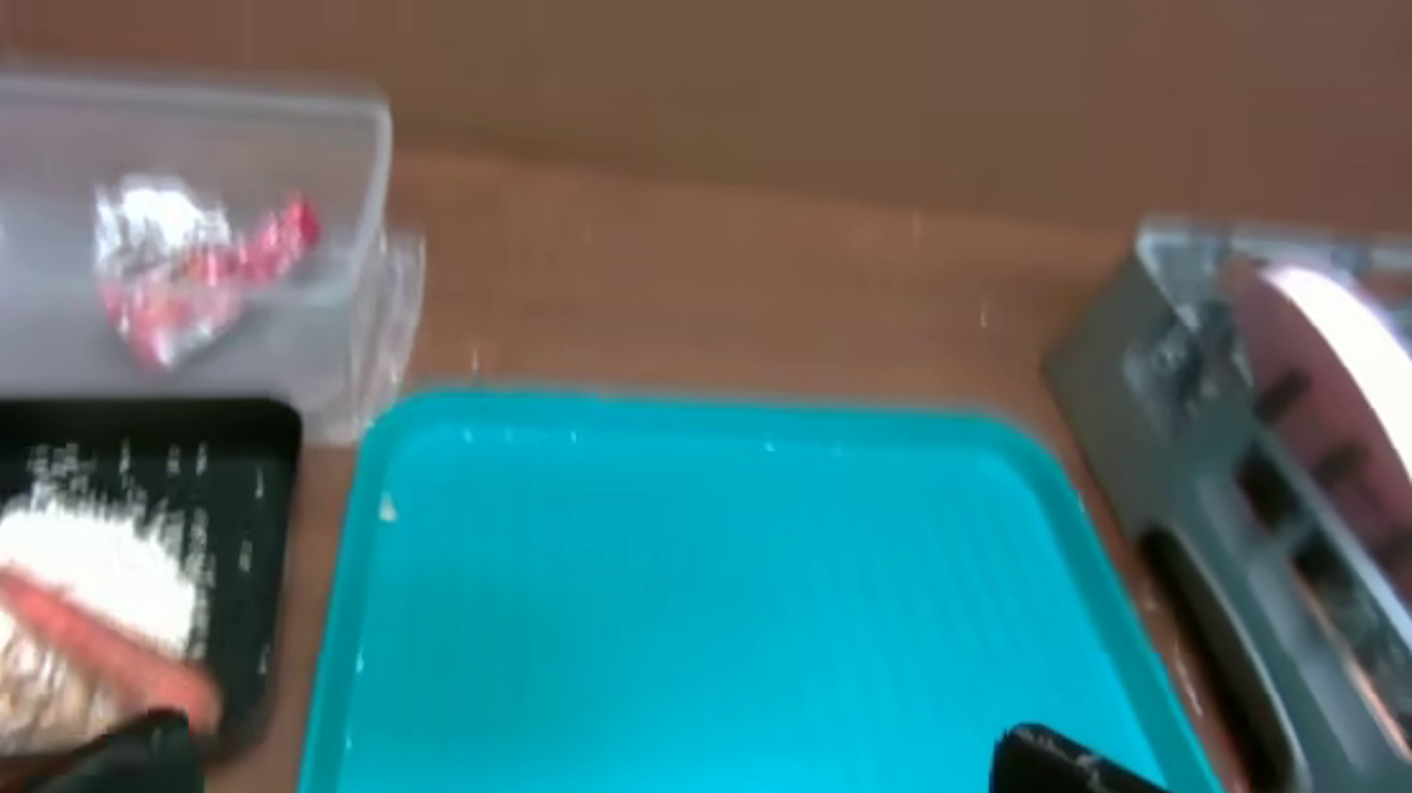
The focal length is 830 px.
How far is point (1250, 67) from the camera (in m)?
0.600
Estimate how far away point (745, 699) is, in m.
0.395
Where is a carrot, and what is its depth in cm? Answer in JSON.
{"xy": [156, 679], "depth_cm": 33.9}
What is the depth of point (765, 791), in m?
0.368
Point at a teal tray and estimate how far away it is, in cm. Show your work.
Position in the image: (712, 615)
Opposite edges: (324, 655), (1153, 655)
Span in pixels = 1153 - 324 = 829 px
True span ~ 41.1 cm
Distance = focal length * true span / span in pixels = 830 * 41.1 / 829 = 41.1 cm
